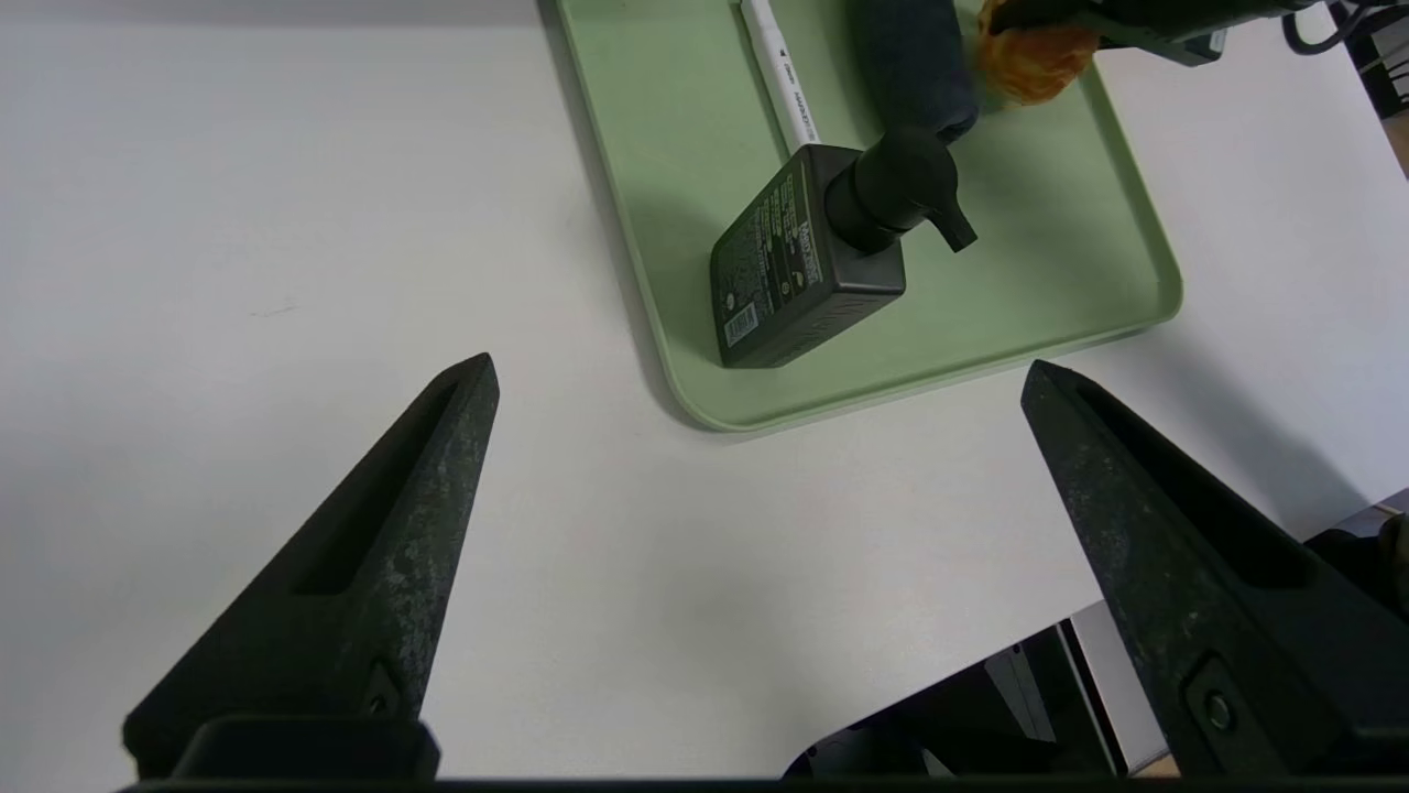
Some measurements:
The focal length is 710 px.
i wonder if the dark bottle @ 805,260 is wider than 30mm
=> Yes.
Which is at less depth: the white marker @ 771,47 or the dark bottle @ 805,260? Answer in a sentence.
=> Of the white marker @ 771,47 and the dark bottle @ 805,260, the camera is closer to the dark bottle.
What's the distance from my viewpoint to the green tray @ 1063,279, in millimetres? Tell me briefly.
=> The camera is separated from the green tray @ 1063,279 by 447mm.
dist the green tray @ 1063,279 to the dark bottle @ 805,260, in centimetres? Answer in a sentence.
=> The direct distance between the green tray @ 1063,279 and the dark bottle @ 805,260 works out to 26.4cm.
